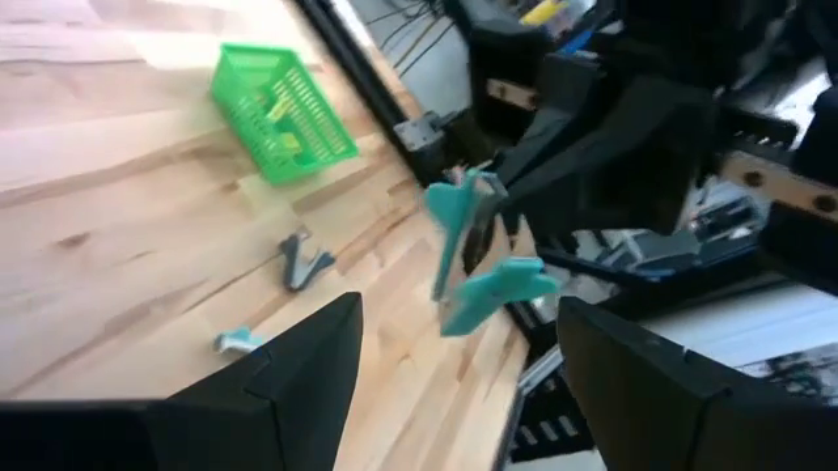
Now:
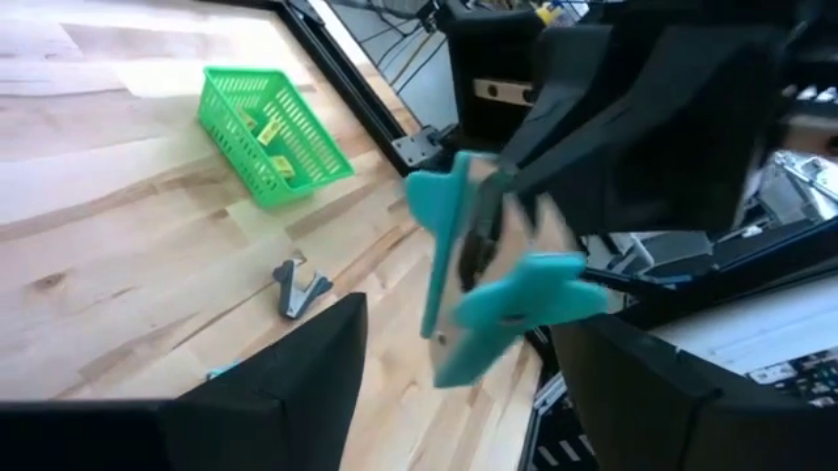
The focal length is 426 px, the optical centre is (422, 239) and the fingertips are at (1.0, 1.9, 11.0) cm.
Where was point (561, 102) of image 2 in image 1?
[553, 123]
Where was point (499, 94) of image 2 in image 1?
[507, 95]
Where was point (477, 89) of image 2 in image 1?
[488, 88]
